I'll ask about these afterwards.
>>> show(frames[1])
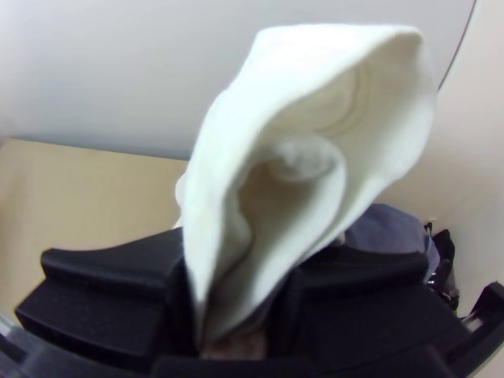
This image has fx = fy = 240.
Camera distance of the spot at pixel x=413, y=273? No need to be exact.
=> Around 0.04m.
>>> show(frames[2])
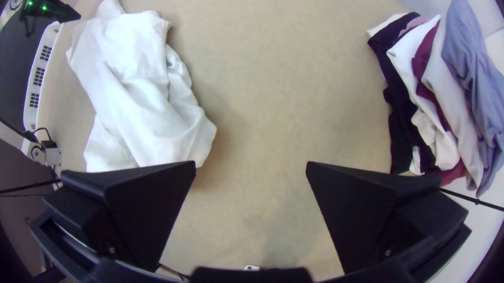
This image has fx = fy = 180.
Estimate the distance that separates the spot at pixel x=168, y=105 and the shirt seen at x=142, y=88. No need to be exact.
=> That's roughly 0.05m.
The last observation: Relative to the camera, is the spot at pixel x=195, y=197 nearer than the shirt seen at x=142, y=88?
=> no
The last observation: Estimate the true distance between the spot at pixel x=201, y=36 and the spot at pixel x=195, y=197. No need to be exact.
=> About 0.27m, straight-line.
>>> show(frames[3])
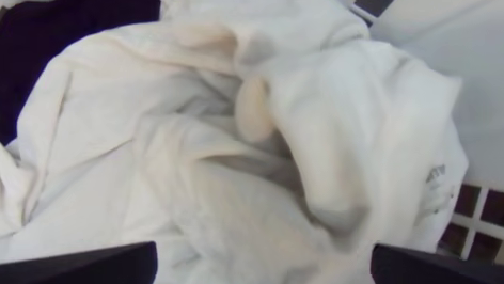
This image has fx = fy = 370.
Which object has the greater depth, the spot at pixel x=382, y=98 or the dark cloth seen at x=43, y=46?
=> The dark cloth seen at x=43, y=46 is further.
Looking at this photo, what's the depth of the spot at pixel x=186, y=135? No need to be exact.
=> It's about 0.22m away.
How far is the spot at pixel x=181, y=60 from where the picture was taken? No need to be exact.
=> About 0.24m.
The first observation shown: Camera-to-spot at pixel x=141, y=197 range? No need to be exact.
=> 0.53m, roughly.
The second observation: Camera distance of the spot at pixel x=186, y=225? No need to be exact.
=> About 0.27m from the camera.
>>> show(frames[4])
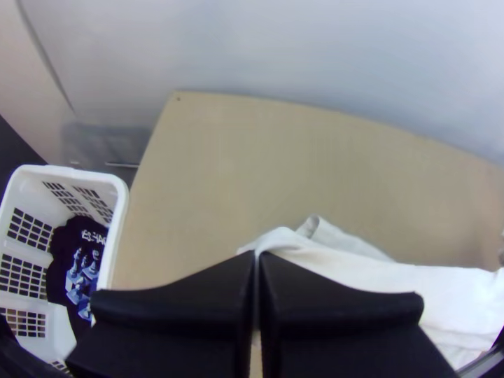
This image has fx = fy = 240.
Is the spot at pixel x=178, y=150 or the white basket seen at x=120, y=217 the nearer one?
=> Looks like the white basket seen at x=120, y=217.
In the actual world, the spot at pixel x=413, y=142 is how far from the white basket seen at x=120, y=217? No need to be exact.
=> That's roughly 0.62m.
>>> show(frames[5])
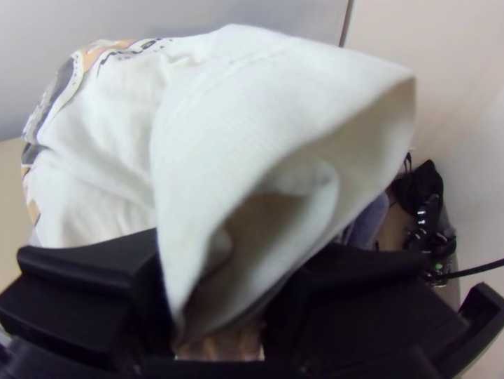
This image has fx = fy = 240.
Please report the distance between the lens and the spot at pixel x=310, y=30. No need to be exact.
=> I'd say 0.37m.
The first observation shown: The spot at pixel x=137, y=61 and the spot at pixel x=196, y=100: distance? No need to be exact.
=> About 0.16m, straight-line.
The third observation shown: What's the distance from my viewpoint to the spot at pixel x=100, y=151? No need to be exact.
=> Roughly 0.25m.
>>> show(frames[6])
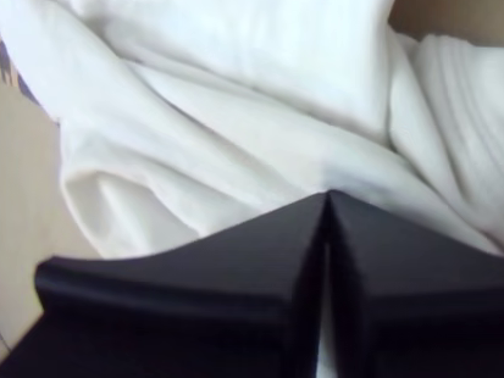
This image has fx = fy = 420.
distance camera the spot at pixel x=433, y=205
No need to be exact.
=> It's about 0.09m away.
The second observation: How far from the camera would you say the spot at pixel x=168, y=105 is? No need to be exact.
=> I'd say 0.21m.
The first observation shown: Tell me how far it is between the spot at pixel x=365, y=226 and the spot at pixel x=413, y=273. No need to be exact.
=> Best guess: 0.26m.
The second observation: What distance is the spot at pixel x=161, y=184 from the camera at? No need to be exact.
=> 0.07m or so.
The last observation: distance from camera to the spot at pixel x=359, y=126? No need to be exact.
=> Approximately 0.11m.
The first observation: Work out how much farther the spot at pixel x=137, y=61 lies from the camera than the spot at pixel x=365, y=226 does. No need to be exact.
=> Approximately 0.13m.
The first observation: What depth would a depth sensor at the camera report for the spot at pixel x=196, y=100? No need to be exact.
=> The camera is 0.51m from the spot at pixel x=196, y=100.
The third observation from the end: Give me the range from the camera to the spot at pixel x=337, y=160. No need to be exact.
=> 0.43m or so.
